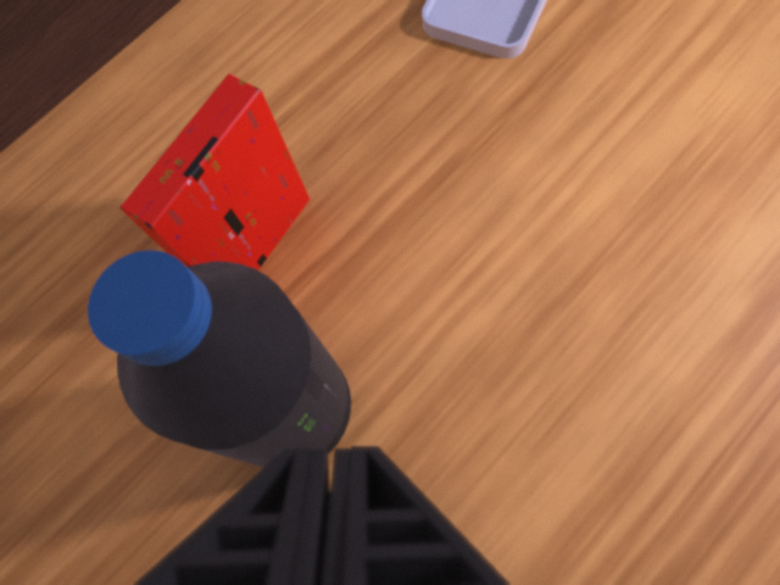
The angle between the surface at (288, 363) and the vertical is 30°.
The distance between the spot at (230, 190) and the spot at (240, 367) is 12.1 centimeters.
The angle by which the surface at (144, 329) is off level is 0°.
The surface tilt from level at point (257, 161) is 90°.
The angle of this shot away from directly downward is 20°.
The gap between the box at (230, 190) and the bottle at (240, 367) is 3.2 centimeters.
